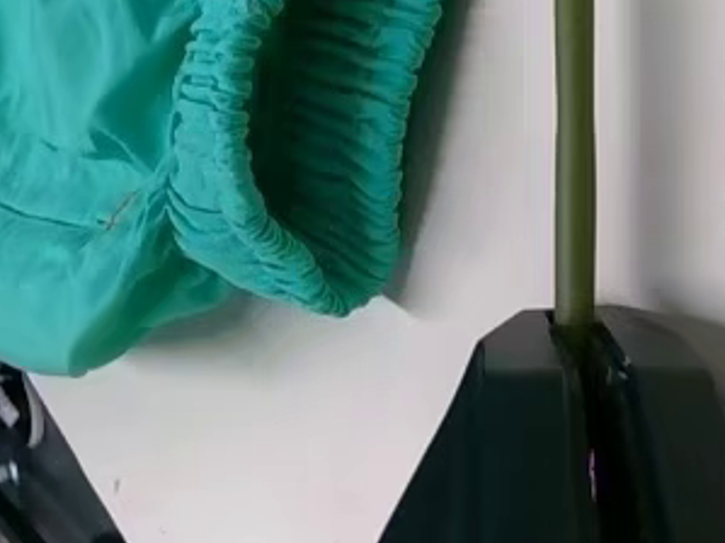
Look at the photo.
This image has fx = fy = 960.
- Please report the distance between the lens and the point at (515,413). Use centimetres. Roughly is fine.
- 7 centimetres
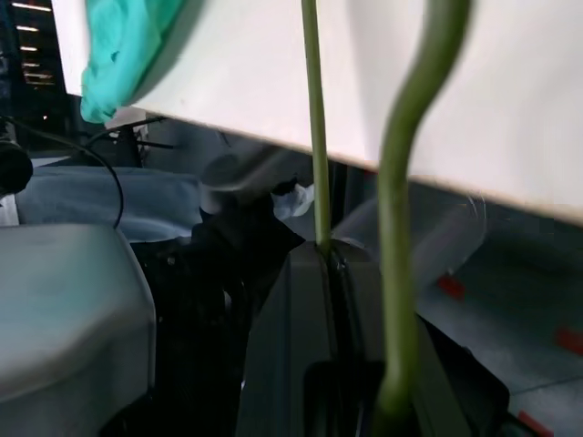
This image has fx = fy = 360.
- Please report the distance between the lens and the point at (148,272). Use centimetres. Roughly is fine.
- 30 centimetres
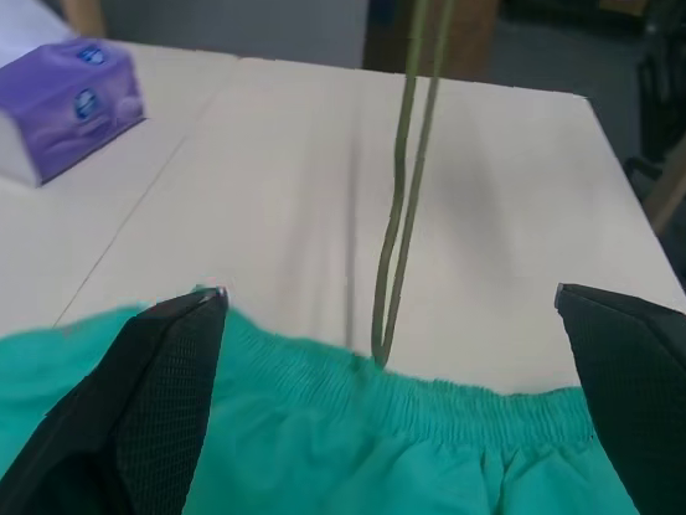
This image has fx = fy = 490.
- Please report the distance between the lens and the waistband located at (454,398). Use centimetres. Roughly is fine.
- 22 centimetres
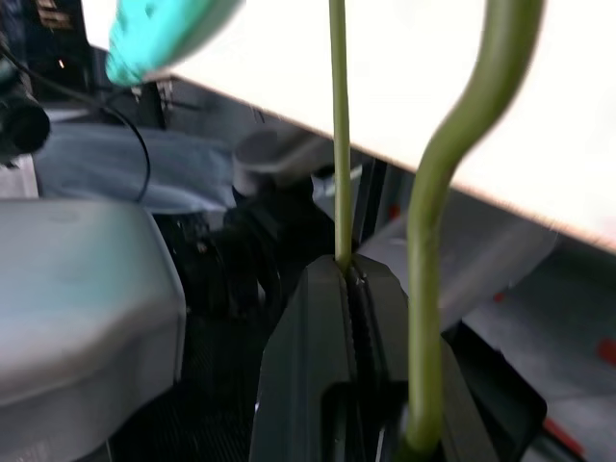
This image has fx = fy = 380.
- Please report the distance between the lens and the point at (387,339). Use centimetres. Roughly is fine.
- 6 centimetres
